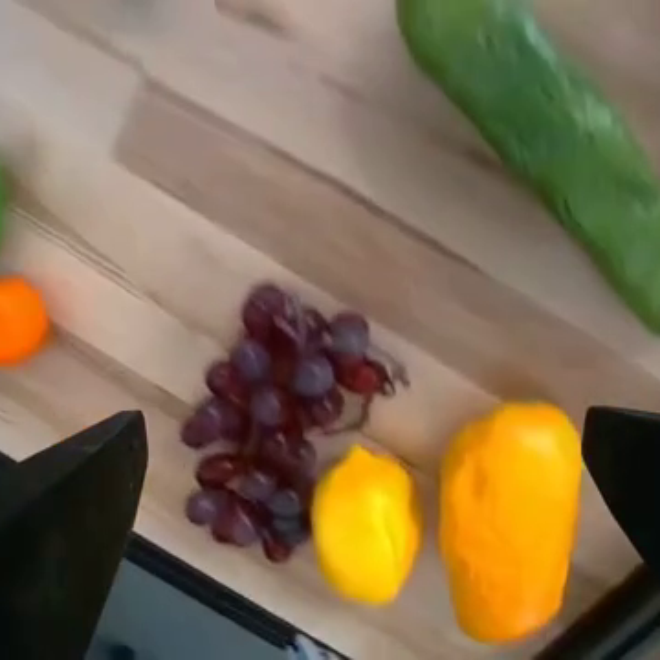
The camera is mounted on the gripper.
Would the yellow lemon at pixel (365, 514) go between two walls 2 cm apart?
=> no
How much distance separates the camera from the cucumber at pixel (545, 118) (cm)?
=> 19.1 cm
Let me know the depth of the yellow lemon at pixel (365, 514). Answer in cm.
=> 25.1 cm
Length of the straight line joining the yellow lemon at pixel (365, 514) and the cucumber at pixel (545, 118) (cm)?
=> 16.7 cm
